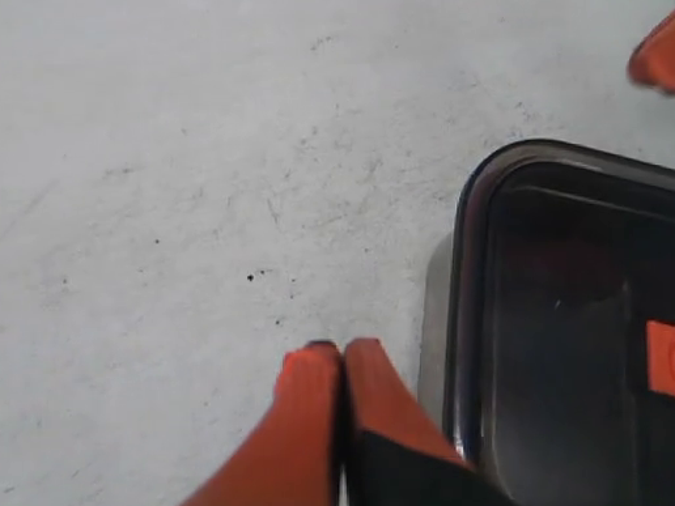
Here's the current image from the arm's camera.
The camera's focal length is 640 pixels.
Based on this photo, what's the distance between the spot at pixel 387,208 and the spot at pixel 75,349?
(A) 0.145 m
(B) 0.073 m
(A) 0.145 m
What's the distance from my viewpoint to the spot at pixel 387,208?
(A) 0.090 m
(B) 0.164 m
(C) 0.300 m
(C) 0.300 m
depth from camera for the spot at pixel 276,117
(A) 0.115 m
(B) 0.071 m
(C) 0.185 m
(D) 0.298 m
(D) 0.298 m
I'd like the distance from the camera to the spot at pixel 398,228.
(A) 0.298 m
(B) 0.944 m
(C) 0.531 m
(A) 0.298 m
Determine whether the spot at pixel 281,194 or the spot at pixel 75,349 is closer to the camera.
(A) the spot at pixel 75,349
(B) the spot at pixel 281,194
(A) the spot at pixel 75,349
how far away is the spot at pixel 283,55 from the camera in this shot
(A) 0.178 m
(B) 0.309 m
(B) 0.309 m
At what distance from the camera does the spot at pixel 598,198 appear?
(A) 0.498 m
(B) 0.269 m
(B) 0.269 m
